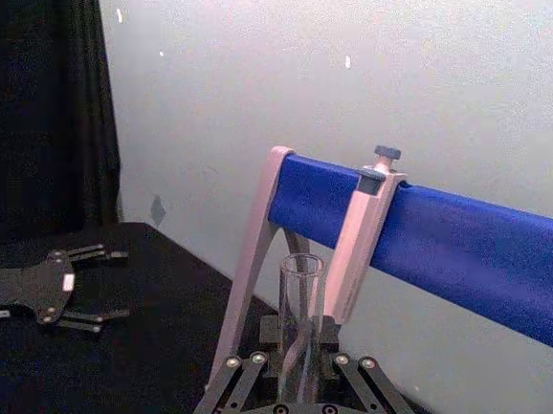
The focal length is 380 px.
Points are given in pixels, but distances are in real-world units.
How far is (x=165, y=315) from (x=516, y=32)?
0.529 m

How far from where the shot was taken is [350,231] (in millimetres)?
269

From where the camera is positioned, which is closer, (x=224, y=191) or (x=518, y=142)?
(x=518, y=142)

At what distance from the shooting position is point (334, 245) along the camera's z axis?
31.6cm

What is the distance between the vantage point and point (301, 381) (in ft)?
0.462

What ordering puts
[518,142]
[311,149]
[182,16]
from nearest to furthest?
[518,142] < [311,149] < [182,16]

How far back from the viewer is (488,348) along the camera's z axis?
359 millimetres

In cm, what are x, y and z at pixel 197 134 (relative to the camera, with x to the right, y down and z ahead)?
(-14.1, -13.0, 67.5)

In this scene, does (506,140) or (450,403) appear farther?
(450,403)

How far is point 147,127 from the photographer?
80.9cm

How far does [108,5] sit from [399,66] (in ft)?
2.454

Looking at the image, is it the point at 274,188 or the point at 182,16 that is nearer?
the point at 274,188

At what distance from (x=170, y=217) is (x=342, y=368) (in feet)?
2.367

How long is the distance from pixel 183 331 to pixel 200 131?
0.339m

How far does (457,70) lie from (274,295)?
402mm

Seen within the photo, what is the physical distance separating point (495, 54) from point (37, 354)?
1.906 ft

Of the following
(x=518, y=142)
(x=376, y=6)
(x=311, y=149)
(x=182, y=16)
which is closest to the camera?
(x=518, y=142)

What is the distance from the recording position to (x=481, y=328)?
1.181ft

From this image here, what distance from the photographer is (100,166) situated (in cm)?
93.4

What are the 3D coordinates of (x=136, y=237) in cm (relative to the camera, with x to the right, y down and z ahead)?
(-30.0, 6.6, 80.8)

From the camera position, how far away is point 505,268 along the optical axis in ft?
0.733

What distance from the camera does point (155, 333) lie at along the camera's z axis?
1.674 ft

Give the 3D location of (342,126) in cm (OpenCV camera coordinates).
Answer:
(7.8, -9.5, 44.4)
